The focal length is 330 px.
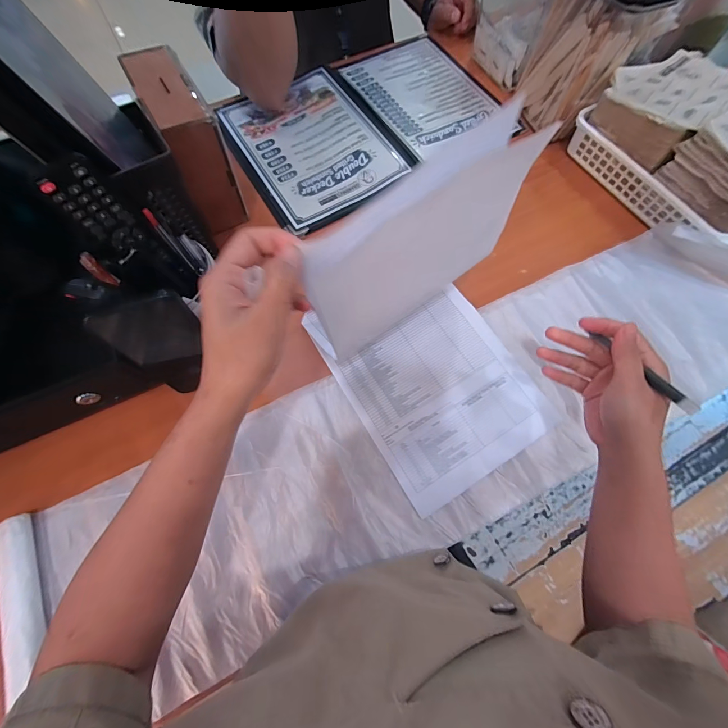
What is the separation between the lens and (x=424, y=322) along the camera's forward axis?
44.6 cm

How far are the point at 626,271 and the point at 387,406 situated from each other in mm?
405

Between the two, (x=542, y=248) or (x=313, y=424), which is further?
(x=542, y=248)

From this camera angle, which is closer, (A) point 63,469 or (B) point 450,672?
(B) point 450,672

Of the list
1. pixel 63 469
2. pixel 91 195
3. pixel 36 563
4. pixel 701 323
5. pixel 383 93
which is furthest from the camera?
pixel 383 93

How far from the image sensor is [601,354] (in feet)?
1.008

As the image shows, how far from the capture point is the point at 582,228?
0.513m

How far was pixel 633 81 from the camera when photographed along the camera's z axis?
0.477m

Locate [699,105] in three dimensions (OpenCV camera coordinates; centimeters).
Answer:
(44.7, -34.5, 43.7)

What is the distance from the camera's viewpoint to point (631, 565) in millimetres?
280

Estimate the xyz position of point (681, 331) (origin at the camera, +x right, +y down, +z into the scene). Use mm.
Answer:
(422, -44, 436)

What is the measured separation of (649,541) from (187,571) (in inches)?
14.45

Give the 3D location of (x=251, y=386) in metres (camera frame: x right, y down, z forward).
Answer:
(-0.071, 0.014, 0.207)

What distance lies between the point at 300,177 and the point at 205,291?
0.422 m

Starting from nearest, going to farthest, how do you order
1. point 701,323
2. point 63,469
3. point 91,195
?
point 91,195
point 63,469
point 701,323

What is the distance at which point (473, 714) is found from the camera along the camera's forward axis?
0.507 ft

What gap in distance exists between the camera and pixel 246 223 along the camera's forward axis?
503mm

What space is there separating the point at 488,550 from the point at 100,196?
1.381 m

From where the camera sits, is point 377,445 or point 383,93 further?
point 383,93

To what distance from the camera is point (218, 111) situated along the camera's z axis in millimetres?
572

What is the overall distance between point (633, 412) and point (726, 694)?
215 millimetres

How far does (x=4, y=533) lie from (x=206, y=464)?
31.7cm

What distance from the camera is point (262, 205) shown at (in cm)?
51.5
